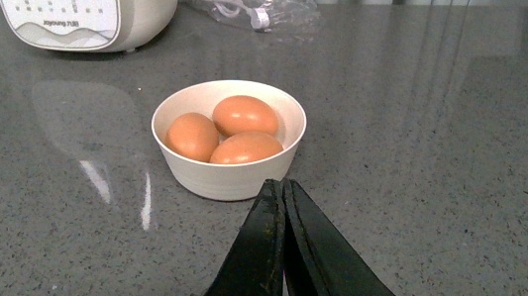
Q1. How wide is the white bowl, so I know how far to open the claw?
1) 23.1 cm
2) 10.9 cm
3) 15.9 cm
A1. 2

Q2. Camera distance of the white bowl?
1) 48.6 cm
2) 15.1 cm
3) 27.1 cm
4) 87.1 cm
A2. 3

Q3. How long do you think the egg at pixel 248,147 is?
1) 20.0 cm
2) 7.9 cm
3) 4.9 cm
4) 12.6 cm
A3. 3

